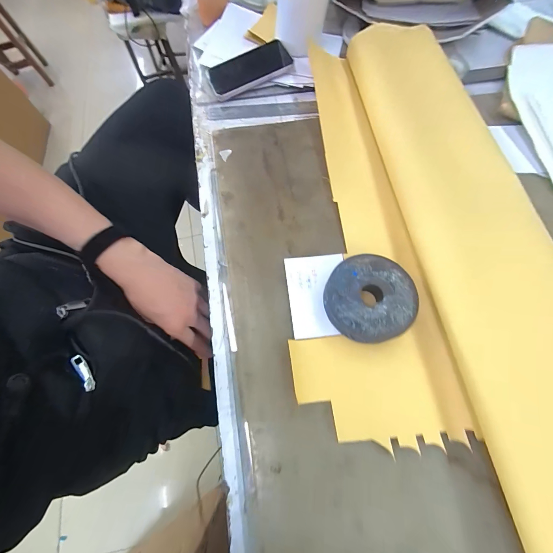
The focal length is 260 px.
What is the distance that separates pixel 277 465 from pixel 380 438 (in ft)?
0.351

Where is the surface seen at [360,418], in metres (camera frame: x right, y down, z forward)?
(0.088, 0.149, 0.272)

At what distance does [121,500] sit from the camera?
109.5 centimetres

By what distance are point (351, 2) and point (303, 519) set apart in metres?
0.802

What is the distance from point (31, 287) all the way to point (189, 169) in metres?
0.375

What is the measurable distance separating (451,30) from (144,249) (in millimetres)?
697

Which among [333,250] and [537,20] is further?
[537,20]

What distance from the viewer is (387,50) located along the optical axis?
1.581 ft

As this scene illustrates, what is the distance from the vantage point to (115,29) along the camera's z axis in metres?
1.071

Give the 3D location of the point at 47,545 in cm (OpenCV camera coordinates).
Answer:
(-82.9, 97.1, 94.2)

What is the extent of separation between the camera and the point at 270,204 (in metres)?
0.374

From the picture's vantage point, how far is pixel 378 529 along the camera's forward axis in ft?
0.783

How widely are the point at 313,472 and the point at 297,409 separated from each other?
57 mm

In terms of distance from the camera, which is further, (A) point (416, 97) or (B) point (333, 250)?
(A) point (416, 97)

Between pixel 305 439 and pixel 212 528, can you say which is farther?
pixel 212 528

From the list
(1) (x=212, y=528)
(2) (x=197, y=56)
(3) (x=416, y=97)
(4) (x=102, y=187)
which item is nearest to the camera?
(3) (x=416, y=97)

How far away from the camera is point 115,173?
56.7cm

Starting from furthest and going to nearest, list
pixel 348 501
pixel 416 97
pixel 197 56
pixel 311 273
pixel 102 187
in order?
1. pixel 102 187
2. pixel 197 56
3. pixel 416 97
4. pixel 311 273
5. pixel 348 501

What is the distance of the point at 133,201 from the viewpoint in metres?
0.609

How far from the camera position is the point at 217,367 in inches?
12.09

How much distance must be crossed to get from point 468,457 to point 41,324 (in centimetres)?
46.6

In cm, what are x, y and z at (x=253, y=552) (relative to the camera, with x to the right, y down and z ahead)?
(-2.2, 25.9, 24.4)

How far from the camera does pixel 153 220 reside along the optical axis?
25.14 inches
